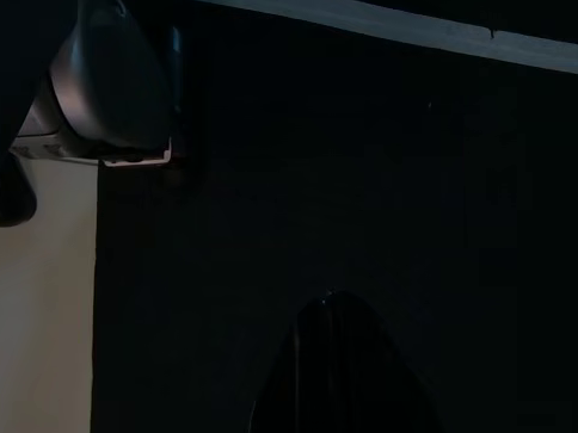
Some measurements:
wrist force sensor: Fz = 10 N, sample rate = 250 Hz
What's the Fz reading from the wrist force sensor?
Fz reads 10 N.

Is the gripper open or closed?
It's too dark to say for sure, but the dark pointed shape at the bottom shows no visible gap, so it looks closed.

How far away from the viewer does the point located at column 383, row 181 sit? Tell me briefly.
57.3 centimeters or so.

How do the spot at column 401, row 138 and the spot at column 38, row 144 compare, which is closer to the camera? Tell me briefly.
Looks like the spot at column 38, row 144.

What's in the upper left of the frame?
A dark, rounded, glossy object with a pale rim along its lower edge, though I can't tell exactly what it is.

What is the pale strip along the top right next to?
A large, very dark area.

